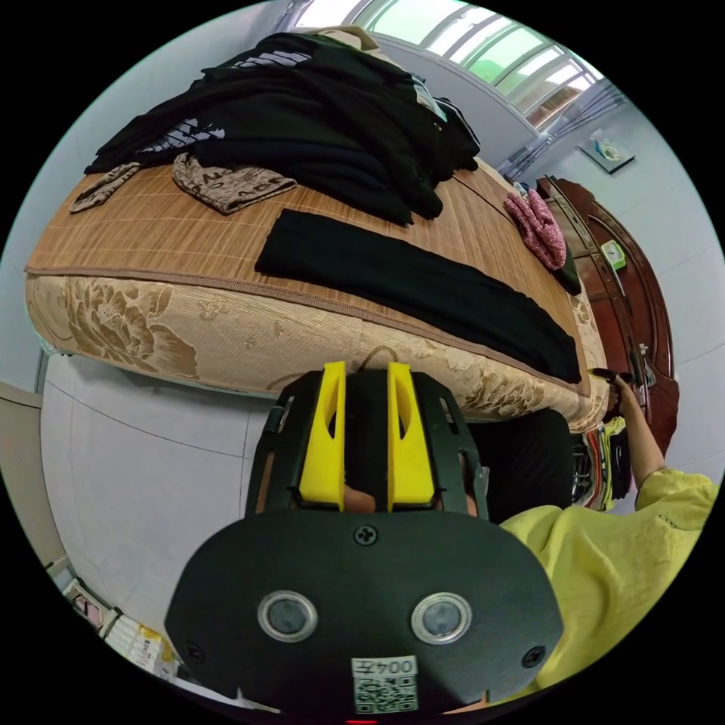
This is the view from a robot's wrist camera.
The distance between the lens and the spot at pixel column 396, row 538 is 4.5 cm.
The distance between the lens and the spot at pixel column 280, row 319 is 23.5 cm.
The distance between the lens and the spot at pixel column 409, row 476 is 6.7 cm.
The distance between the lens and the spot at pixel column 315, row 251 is 25.5 cm.
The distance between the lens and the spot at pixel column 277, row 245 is 22.9 cm.
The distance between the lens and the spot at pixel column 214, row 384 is 29.6 cm.
